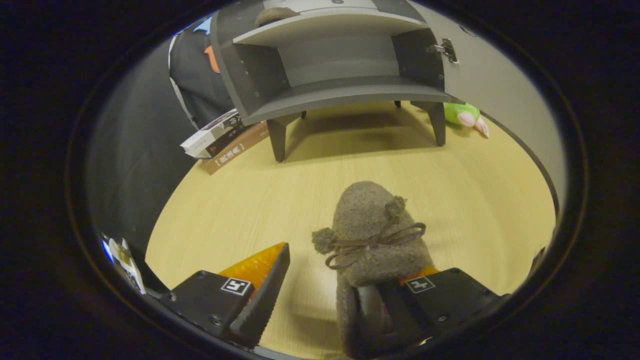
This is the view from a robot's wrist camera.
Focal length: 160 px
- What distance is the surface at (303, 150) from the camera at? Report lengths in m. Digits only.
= 0.345
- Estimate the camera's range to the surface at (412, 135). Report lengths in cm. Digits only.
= 30.9
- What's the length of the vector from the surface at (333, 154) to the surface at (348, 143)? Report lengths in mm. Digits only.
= 50
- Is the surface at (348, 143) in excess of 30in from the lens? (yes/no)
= No
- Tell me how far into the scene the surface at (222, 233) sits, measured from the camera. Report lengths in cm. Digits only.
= 21.8
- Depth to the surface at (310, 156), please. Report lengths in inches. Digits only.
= 12.5
